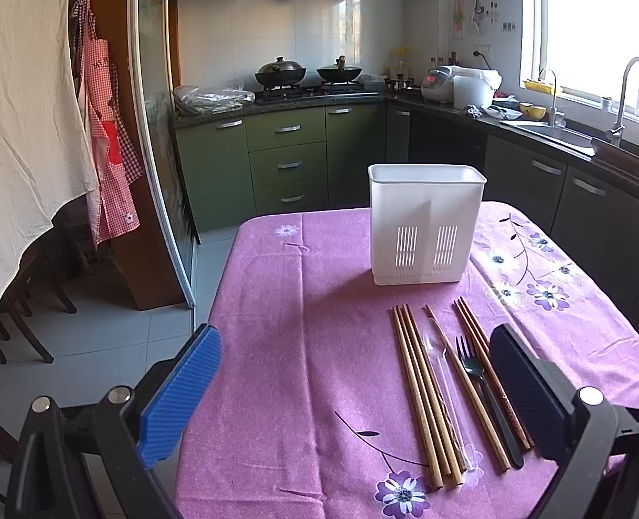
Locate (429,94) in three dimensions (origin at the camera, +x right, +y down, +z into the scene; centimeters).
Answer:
(58.7, -90.4, 152.6)

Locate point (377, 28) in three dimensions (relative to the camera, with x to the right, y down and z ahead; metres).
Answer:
(0.412, -1.797, 2.013)

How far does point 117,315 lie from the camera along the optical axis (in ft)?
4.808

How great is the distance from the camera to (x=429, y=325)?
382 millimetres

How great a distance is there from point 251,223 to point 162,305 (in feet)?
3.738

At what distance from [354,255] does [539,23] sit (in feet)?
6.064

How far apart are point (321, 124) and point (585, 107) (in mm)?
1477

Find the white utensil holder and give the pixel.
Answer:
[427, 224]

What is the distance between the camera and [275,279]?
1.577ft

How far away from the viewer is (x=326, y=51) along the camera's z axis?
201.2 cm

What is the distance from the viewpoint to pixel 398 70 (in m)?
2.124

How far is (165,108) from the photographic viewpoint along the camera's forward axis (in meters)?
1.474

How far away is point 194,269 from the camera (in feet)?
5.828

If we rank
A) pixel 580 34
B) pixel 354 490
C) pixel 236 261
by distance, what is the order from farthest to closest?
pixel 580 34 > pixel 236 261 > pixel 354 490

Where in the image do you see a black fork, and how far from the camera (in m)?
(483, 390), 0.290 m

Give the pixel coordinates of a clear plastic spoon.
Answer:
(436, 356)

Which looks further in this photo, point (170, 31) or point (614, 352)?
point (170, 31)

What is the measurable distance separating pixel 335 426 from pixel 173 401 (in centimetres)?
23.8

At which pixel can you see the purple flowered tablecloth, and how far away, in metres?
[305, 367], 0.348 metres

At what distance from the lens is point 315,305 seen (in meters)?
0.431

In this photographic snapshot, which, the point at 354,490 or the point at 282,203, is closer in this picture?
the point at 354,490
